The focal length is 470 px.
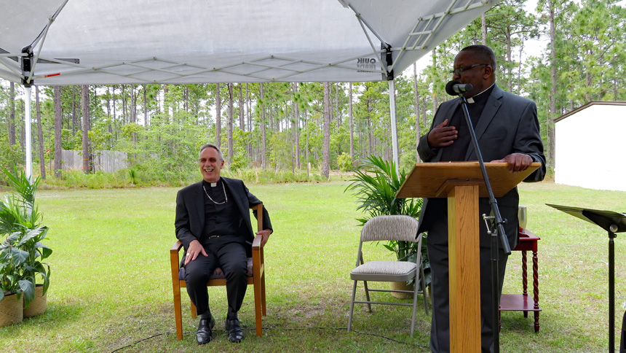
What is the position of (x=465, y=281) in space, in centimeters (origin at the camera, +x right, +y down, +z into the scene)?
(69, 47, 214)

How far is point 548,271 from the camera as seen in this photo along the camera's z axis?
6223 millimetres

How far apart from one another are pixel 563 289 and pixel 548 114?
79.9 feet

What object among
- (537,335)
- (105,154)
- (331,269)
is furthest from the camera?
(105,154)

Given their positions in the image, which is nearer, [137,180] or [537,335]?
[537,335]

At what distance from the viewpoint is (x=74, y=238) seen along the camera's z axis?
30.3 ft

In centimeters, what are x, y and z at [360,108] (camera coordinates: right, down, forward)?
(393, -561, 3906)

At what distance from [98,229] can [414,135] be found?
30190 mm

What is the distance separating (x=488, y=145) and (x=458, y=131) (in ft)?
0.68

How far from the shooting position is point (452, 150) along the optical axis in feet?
8.80

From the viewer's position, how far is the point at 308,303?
4957 mm

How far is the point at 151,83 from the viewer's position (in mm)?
5801

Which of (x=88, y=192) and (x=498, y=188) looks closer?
(x=498, y=188)

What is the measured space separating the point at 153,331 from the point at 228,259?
3.12 feet

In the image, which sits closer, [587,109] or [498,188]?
[498,188]

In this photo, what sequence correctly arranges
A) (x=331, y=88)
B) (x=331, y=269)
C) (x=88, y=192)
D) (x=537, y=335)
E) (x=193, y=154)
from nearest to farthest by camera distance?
(x=537, y=335) → (x=331, y=269) → (x=88, y=192) → (x=193, y=154) → (x=331, y=88)

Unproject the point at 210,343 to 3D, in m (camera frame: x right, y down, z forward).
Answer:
(-0.83, 1.35, 3.82)

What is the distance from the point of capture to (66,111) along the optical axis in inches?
1485

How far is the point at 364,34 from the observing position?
17.7 ft

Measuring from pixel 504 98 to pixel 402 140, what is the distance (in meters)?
36.7

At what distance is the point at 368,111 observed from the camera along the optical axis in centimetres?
3859

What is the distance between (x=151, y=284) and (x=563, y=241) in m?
6.94

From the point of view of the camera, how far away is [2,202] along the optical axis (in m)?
4.33
